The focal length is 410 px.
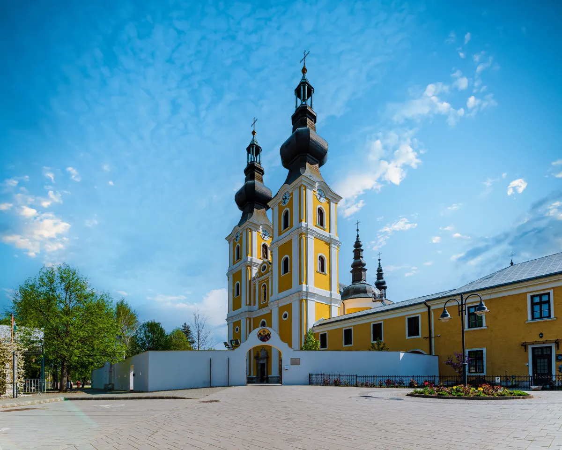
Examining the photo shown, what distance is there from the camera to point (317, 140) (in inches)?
1721

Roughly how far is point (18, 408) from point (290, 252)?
2658 centimetres

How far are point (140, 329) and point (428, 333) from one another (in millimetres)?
41892

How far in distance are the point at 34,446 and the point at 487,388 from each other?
1356cm

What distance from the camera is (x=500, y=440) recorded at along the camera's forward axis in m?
6.55

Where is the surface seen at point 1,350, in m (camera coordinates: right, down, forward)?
(-14.71, 6.60, 21.81)

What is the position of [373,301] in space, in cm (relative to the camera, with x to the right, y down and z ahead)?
(1171, 965, 5219)

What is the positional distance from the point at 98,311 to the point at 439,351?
24.0 m

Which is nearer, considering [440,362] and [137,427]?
[137,427]

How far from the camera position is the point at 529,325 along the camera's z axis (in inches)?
834

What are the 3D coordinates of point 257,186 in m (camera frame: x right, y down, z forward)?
(-3.03, -4.94, 53.00)

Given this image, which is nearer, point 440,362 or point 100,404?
point 100,404

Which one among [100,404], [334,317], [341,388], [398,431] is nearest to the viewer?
[398,431]

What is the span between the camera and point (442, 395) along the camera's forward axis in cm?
1404

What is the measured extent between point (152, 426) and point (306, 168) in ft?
111

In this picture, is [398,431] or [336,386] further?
[336,386]

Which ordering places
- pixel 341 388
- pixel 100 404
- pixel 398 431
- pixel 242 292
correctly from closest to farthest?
pixel 398 431 < pixel 100 404 < pixel 341 388 < pixel 242 292

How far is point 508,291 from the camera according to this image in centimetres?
2250

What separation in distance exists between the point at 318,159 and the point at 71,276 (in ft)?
85.2

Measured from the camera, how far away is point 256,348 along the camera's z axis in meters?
42.8

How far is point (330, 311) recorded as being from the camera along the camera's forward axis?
39625mm

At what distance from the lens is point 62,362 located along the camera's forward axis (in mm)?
30219

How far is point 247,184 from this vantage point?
53531 millimetres
